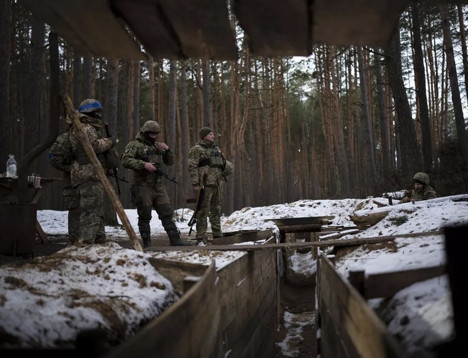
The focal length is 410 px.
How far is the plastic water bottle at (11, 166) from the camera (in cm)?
668.0
